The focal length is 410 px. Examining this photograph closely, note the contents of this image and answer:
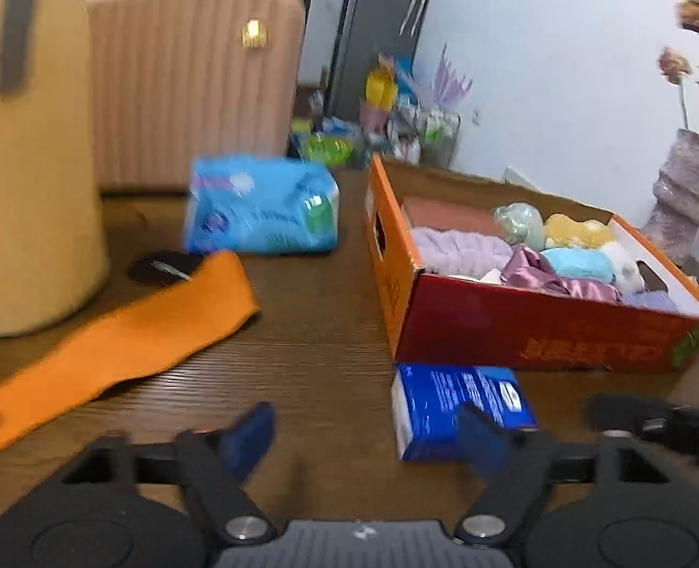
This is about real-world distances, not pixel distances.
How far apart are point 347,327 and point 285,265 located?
8.6 cm

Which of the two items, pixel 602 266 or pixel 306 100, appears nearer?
pixel 602 266

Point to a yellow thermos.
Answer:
[5,154]

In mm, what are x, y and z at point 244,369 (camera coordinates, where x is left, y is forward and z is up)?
(63, 233, -50)

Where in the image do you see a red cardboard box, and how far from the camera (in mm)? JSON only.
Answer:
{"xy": [548, 322], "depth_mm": 240}

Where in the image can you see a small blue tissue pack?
(456, 409)

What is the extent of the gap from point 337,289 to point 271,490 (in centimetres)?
17.5

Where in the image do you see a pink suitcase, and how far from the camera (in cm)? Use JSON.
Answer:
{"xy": [190, 78], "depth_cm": 33.8}

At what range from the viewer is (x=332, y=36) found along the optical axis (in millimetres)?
3906

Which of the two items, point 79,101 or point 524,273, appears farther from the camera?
point 524,273

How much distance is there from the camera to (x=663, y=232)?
564 millimetres

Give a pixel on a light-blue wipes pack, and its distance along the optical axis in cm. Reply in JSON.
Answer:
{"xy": [260, 208], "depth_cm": 32.3}

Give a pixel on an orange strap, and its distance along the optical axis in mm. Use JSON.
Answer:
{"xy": [108, 344], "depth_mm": 220}

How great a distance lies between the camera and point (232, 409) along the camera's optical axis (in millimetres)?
208

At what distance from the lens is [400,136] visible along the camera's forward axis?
2119mm

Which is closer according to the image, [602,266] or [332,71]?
[602,266]

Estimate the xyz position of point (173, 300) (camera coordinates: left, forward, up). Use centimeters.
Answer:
(12.4, 26.8, -1.0)

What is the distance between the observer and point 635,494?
0.054 meters

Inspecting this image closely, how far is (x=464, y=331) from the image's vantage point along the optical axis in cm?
24.1

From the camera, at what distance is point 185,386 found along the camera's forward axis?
0.214 metres

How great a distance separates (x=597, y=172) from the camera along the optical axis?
102.9cm

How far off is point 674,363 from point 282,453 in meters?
0.350

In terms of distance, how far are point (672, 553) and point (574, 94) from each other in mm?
1450
